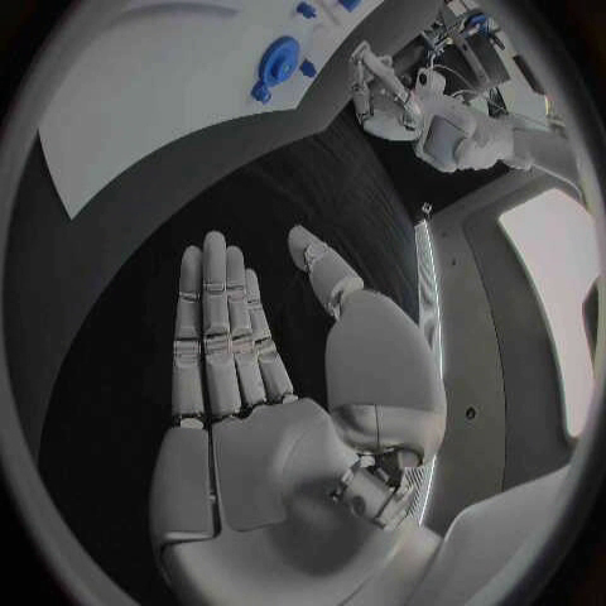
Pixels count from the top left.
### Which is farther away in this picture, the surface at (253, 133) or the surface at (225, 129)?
The surface at (253, 133) is more distant.

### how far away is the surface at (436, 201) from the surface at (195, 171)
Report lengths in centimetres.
~326 cm

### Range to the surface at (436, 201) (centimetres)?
Close to 206 cm.

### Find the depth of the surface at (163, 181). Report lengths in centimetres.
Its depth is about 16 cm.

